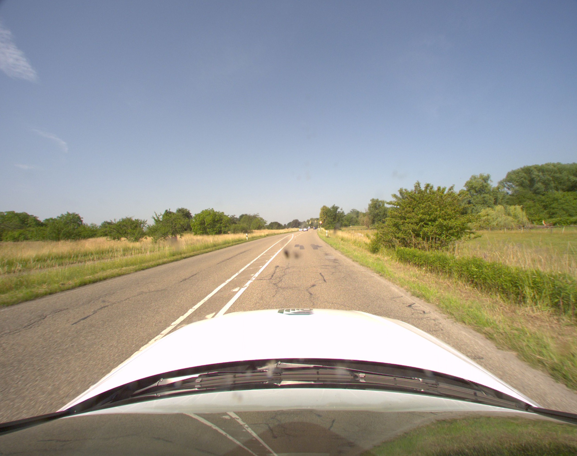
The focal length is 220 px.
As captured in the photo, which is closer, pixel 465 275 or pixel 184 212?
pixel 465 275

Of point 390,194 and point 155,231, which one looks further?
point 155,231

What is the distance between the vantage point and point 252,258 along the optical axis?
1110 cm

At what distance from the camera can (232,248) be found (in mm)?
17619

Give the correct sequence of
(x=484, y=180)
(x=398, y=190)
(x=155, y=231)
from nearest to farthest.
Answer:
(x=398, y=190)
(x=155, y=231)
(x=484, y=180)

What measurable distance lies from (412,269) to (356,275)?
2492mm

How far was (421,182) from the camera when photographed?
10386 mm

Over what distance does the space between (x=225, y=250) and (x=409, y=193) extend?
12.6m

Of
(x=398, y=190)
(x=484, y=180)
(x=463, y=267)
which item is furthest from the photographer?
(x=484, y=180)

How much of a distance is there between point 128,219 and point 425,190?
35.5 m

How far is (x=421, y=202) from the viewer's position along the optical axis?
34.5 ft

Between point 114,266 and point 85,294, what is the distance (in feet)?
18.8

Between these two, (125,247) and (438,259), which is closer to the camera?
(438,259)

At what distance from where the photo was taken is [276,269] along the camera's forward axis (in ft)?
25.9

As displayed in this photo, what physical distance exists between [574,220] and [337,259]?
69.2 meters

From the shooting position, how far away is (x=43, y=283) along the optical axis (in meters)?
7.03

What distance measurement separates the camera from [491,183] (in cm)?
7382

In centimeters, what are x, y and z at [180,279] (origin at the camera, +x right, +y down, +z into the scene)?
(-342, 160, 658)

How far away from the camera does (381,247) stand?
12.1m

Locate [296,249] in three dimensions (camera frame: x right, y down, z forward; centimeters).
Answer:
(27, 159, 1553)

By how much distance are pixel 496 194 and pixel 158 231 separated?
321ft

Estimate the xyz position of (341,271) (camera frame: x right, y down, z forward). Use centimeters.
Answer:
(168, 153, 740)

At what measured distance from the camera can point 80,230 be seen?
24302 millimetres
